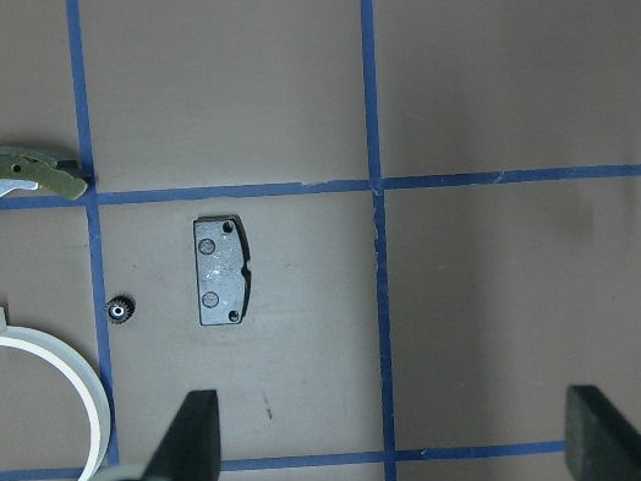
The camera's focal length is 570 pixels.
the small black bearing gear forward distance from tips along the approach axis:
31.1 centimeters.
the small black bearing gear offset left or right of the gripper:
20.5 centimeters left.
